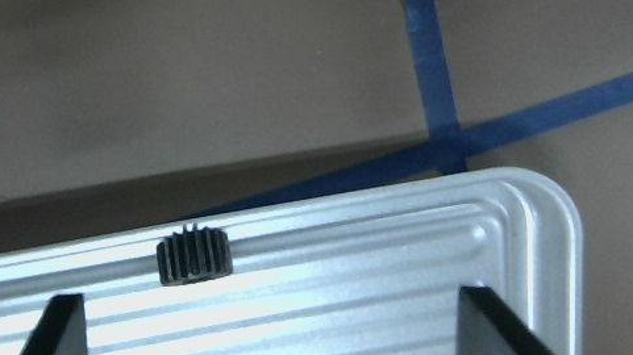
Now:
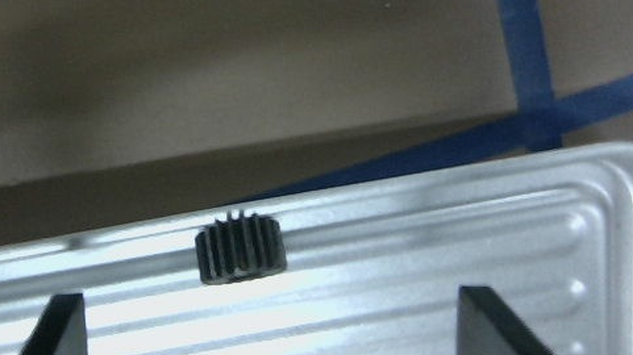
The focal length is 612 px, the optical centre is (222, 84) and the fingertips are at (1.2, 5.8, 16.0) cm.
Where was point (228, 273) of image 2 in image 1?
[183, 277]
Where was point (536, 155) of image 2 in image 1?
[445, 177]
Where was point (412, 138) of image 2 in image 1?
[341, 162]
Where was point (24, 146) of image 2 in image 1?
[11, 168]
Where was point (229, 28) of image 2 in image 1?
[188, 68]
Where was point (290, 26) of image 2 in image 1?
[239, 68]
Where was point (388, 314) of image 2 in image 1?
[321, 310]
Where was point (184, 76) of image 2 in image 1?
[150, 109]
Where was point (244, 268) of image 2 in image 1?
[196, 273]
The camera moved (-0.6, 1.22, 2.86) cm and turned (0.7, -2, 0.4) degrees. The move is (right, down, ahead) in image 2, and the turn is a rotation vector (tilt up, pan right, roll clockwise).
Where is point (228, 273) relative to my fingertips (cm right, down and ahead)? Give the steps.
Match in image 1: (183, 277)
Lens distortion: small
Corrected for the turn = (183, 277) rotated by (-0.7, 2, -0.4) degrees = (206, 285)
Disparity in x = 206 - 228 = -22 px
Pixels from centre = 206 - 222 = -16 px
Depth = (focal length · move right - pixels from centre · move ahead) / disparity = (612 · (-0.6) - (-16) · 2.86) / (-22) = (-367.2 - (-45.76)) / (-22) = -321.44 / (-22) = 14.6 cm
Right of the camera = (x - centre x) · depth / focal length = (228 - 222) · 14.6 / 612 = 0.1 cm
Down from the camera = (y - centre y) · depth / focal length = (273 - 84) · 14.6 / 612 = 4.5 cm
Offset = (right, down, depth) - fingertips = (0.1, 4.5, 14.6) - (1.2, 5.8, 16.0) = (-1.1, -1.3, -1.4) cm
Is that point where the fingertips would close? maybe
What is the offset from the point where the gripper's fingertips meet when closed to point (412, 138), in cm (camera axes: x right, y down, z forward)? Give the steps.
Match in image 1: (341, 162)
Lens distortion: small
Corrected for the turn = (341, 162) rotated by (-0.7, 2, -0.4) degrees = (364, 169)
Disparity in x = 364 - 412 = -48 px
Pixels from centre = 364 - 222 = 142 px
Depth = (focal length · move right - pixels from centre · move ahead) / disparity = (612 · (-0.6) - 142 · 2.86) / (-48) = (-367.2 - 406.12) / (-48) = -773.32 / (-48) = 16.1 cm
Right of the camera = (x - centre x) · depth / focal length = (412 - 222) · 16.1 / 612 = 5.0 cm
Down from the camera = (y - centre y) · depth / focal length = (138 - 84) · 16.1 / 612 = 1.4 cm
Offset = (right, down, depth) - fingertips = (5.0, 1.4, 16.1) - (1.2, 5.8, 16.0) = (3.8, -4.4, 0.1) cm
Is that point where the fingertips would close? no
